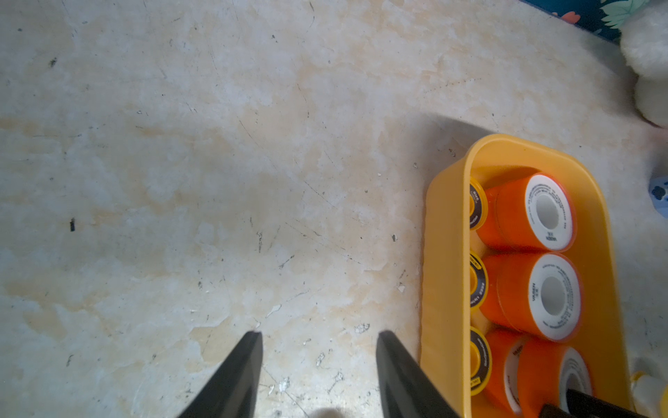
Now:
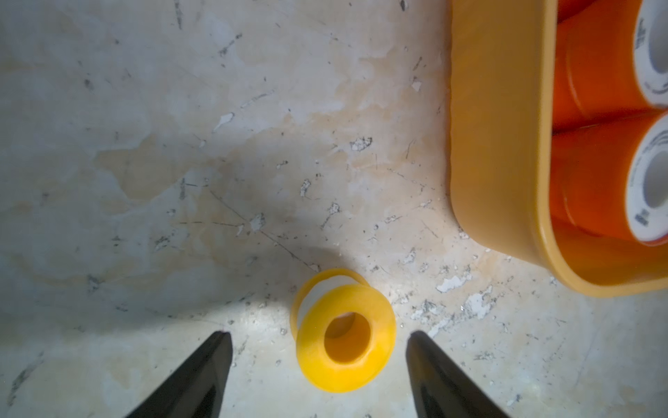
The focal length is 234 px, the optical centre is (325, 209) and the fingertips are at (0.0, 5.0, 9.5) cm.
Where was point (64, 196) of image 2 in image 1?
[165, 357]
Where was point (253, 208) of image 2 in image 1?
[283, 373]
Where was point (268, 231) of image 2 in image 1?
[290, 392]
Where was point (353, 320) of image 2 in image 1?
out of view
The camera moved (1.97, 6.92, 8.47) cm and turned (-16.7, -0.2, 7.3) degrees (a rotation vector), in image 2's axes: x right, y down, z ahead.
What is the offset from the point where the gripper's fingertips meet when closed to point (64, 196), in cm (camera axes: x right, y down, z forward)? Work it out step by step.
Same point in image 1: (165, 357)
Lens distortion: small
With the camera's turn undone = (165, 357) rotated by (16.7, 0.2, -7.3) degrees = (201, 290)
Disparity in x = 201 − 64 = 137 px
Pixels from centre = 201 − 325 = -124 px
Depth = (focal length × move right − pixels from centre × move ahead) ÷ disparity = (234 × 1.97 − (-124) × 8.47) ÷ 137 = (460.98 − (-1050.28)) ÷ 137 = 1511.26 ÷ 137 = 11.0 cm
Right of the camera = (x − centre x) × depth ÷ focal length = (64 − 325) × 11.0 ÷ 234 = -12.3 cm
Down from the camera = (y − centre y) × depth ÷ focal length = (196 − 209) × 11.0 ÷ 234 = -0.6 cm
Offset = (right, down, depth) − fingertips = (-12.3, -0.6, 11.0) − (0.0, 5.0, 9.5) = (-12.3, -5.6, 1.5) cm
Would the fingertips close on that exact spot? no
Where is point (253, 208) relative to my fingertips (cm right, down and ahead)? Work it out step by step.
Same point in image 1: (283, 373)
Lens distortion: small, but non-square pixels can throw off triangulation
Estimated depth ≈ 13.3 cm
Right of the camera = (x − centre x) × depth ÷ focal length = (253 − 325) × 13.3 ÷ 234 = -4.1 cm
Down from the camera = (y − centre y) × depth ÷ focal length = (208 − 209) × 13.3 ÷ 234 = -0.1 cm
Offset = (right, down, depth) − fingertips = (-4.1, -0.1, 13.3) − (0.0, 5.0, 9.5) = (-4.1, -5.1, 3.8) cm
Would the fingertips close on that exact spot? no
